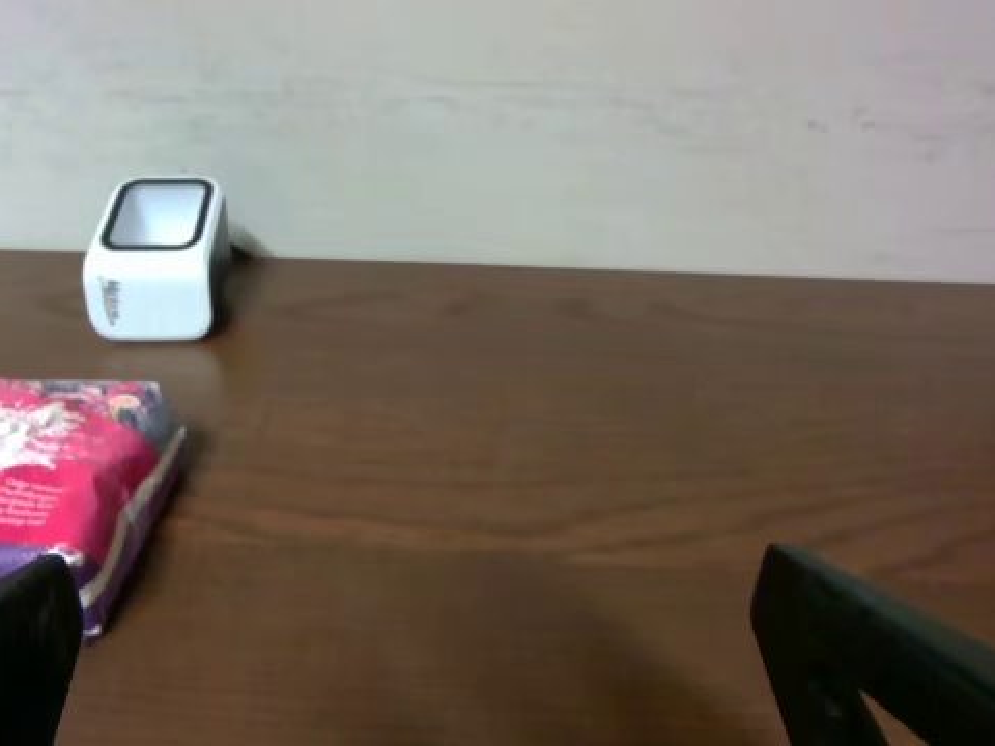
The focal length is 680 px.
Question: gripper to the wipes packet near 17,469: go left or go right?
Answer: left

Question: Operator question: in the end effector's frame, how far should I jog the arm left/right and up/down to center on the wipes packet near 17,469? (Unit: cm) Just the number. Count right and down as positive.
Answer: -16, 8

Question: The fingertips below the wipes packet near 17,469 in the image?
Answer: yes

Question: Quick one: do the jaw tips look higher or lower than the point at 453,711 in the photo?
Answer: higher

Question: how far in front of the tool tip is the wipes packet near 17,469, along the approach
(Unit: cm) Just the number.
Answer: 16

